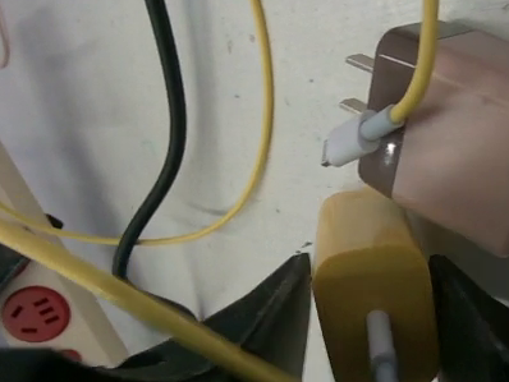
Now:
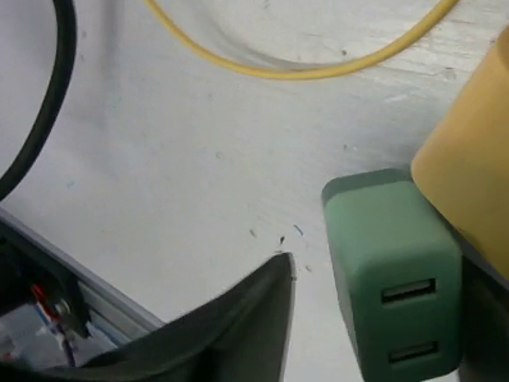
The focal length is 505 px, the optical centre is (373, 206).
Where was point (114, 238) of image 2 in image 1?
hidden
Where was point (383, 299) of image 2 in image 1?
moved
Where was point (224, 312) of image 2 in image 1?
on the gripper
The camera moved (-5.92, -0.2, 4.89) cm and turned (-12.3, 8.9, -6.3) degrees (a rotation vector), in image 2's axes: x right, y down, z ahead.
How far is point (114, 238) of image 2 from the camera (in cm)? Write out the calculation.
Match in image 1: hidden, so can't triangulate
Estimated depth: about 32.1 cm
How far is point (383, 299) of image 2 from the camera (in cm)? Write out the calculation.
Match in image 1: it moved, so can't triangulate
Estimated depth: about 11.3 cm
